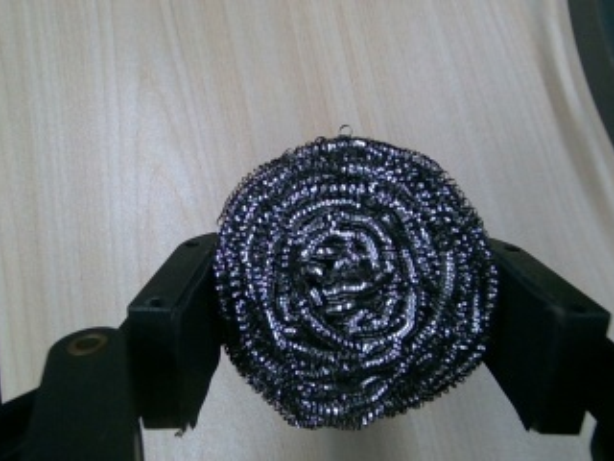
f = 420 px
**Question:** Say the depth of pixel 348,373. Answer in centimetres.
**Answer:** Estimated at 7.6 centimetres.

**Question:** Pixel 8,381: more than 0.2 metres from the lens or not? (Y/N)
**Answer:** N

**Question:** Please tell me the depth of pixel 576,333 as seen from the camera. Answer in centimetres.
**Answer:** It's 6.5 centimetres away.

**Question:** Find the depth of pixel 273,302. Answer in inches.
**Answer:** That's 3.0 inches.

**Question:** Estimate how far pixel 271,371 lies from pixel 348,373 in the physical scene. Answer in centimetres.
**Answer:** It comes to 1.4 centimetres.

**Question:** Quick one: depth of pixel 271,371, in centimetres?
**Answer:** Estimated at 7.7 centimetres.

